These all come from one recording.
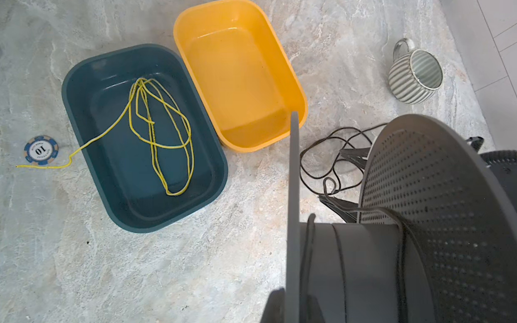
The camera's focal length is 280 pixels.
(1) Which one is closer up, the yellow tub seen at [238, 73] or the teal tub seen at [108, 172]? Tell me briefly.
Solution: The teal tub, by the look of it.
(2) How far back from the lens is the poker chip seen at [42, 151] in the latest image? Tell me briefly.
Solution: Looks like 43.6 cm.
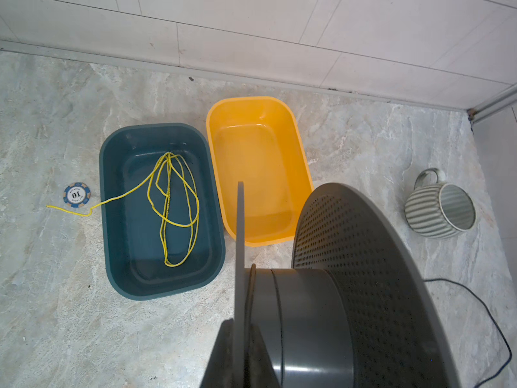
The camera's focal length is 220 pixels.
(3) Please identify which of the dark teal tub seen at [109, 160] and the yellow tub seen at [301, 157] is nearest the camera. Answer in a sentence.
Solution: The dark teal tub is nearer the lens.
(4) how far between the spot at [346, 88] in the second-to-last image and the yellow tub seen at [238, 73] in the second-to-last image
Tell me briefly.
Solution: About 22.9 cm apart.
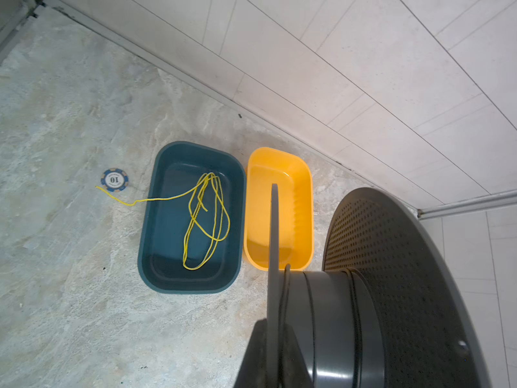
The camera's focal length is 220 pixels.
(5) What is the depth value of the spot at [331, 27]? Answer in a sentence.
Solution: The depth is 38.1 cm.
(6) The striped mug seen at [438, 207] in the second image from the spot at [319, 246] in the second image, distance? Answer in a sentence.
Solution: I get 39.9 cm.
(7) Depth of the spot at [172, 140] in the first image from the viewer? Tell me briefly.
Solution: Around 47.2 cm.
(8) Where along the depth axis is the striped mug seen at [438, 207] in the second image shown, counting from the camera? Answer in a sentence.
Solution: It's roughly 43.4 cm from the lens.
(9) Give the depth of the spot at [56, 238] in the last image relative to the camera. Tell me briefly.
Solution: Roughly 34.7 cm from the viewpoint.
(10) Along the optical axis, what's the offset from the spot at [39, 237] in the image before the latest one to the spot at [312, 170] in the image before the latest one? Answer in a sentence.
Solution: The gap is 17.2 cm.
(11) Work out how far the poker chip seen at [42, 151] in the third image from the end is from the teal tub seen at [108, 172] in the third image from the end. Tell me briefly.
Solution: Roughly 9.9 cm in a straight line.
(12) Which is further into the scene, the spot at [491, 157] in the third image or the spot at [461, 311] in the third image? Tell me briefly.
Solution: The spot at [491, 157] in the third image, by depth.
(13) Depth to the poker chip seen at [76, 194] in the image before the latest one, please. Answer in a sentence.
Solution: I'd estimate 33.0 cm.
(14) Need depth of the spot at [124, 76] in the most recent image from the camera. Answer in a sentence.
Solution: It's about 45.7 cm away.
